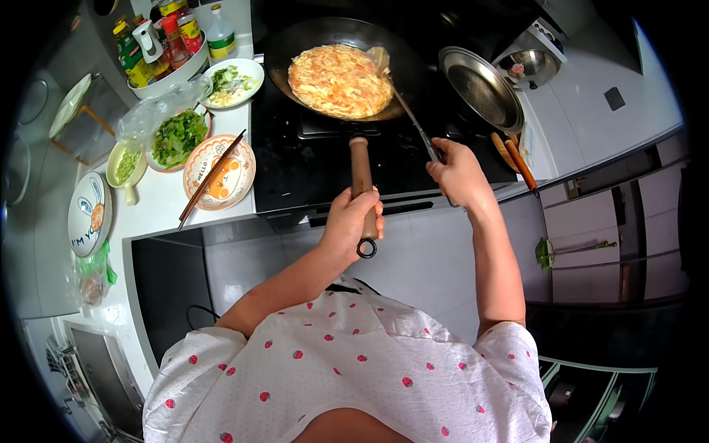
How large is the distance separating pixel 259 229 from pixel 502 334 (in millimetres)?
1011

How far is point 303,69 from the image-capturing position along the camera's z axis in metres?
0.43

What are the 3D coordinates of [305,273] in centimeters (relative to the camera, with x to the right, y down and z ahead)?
(-5.5, 6.7, 27.0)

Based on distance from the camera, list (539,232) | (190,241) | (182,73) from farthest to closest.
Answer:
1. (539,232)
2. (190,241)
3. (182,73)

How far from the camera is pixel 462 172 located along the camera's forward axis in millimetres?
237

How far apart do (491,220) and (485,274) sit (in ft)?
0.27

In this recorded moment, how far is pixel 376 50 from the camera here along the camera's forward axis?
1.475 feet

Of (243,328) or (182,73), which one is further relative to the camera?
(182,73)

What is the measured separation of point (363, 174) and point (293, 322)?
213 mm

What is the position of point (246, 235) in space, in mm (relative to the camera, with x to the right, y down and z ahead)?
(-528, 80, 1064)

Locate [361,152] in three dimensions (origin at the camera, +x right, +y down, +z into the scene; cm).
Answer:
(1.7, -10.0, 32.7)

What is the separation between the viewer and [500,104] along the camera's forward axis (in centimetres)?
55.4

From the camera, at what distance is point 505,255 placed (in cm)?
23.7

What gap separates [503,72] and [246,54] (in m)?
0.97

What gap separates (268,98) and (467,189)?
1.743ft

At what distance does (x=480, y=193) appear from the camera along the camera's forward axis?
0.23 metres

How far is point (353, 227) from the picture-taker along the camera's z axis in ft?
0.91

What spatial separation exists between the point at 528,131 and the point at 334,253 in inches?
38.00

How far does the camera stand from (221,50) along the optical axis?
43.6 centimetres

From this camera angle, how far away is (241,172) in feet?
1.50

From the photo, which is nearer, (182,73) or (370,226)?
(370,226)

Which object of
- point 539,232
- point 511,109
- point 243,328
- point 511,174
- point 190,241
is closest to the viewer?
point 243,328

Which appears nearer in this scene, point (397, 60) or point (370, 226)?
point (370, 226)
